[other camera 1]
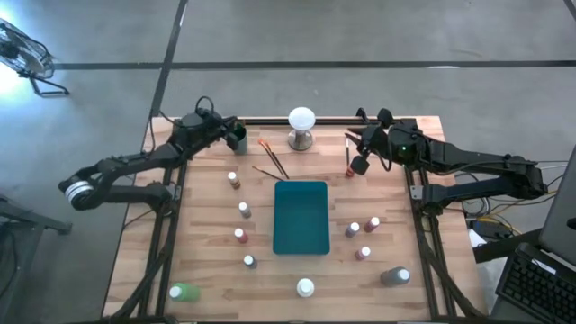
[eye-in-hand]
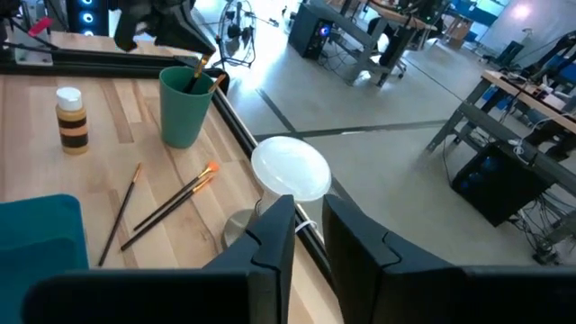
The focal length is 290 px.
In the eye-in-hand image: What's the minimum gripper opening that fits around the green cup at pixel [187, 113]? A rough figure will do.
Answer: approximately 7 cm
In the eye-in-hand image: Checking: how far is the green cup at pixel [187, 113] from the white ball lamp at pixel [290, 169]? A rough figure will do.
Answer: approximately 24 cm
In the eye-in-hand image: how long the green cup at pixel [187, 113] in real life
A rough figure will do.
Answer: approximately 14 cm
